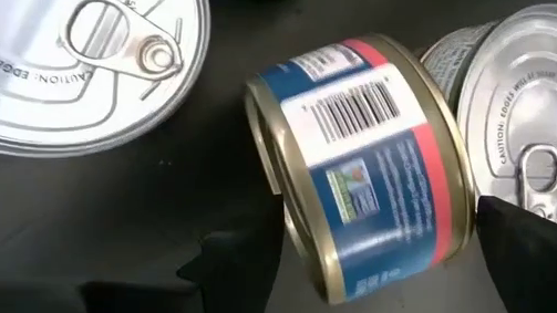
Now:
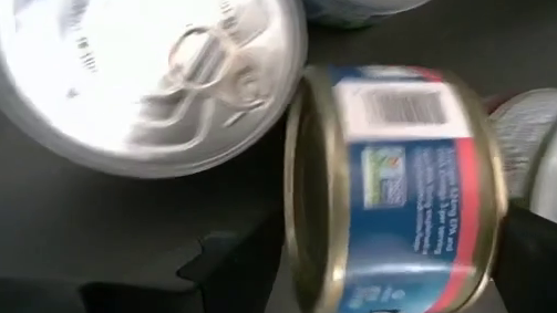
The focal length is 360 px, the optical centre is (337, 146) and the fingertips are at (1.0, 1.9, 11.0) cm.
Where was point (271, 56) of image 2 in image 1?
[177, 22]
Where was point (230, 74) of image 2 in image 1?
[135, 45]
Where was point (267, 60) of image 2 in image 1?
[174, 28]
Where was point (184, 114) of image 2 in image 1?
[90, 91]
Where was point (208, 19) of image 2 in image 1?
out of view
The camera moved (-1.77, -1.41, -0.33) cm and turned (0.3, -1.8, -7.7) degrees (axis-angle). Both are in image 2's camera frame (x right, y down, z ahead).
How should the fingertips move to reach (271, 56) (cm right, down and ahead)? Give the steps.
Same point in image 1: (177, 22)
Lens distortion: small
Without the rotation = (177, 22) rotated by (-0.3, 1.8, 7.7) degrees = (208, 6)
Disparity in x = 208 - 271 = -63 px
Pixels from centre = 208 - 337 = -129 px
Depth = (focal length · move right - pixels from centre · move ahead) / disparity = (360 · (-1.77) - (-129) · (-0.33)) / (-63) = (-637.2 - 42.57) / (-63) = -679.77 / (-63) = 10.8 cm
Right of the camera = (x - centre x) · depth / focal length = (271 - 337) · 10.8 / 360 = -2.0 cm
Down from the camera = (y - centre y) · depth / focal length = (56 - 146) · 10.8 / 360 = -2.7 cm
From the fingertips = (right, down, depth) - fingertips = (-2.0, -2.7, 10.8) - (1.0, 1.9, 11.0) = (-3.0, -4.6, -0.2) cm
If I closed now, would that point be between the fingertips? no
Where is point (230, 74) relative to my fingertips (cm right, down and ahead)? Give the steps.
Same point in image 1: (135, 45)
Lens distortion: small
Without the rotation = (135, 45) rotated by (-0.3, 1.8, 7.7) degrees = (165, 24)
Disparity in x = 165 - 230 = -65 px
Pixels from centre = 165 - 337 = -172 px
Depth = (focal length · move right - pixels from centre · move ahead) / disparity = (360 · (-1.77) - (-172) · (-0.33)) / (-65) = (-637.2 - 56.76) / (-65) = -693.96 / (-65) = 10.7 cm
Right of the camera = (x - centre x) · depth / focal length = (230 - 337) · 10.7 / 360 = -3.2 cm
Down from the camera = (y - centre y) · depth / focal length = (74 - 146) · 10.7 / 360 = -2.1 cm
From the fingertips = (right, down, depth) - fingertips = (-3.2, -2.1, 10.7) - (1.0, 1.9, 11.0) = (-4.2, -4.0, -0.3) cm
If I closed now, would that point be between the fingertips? no
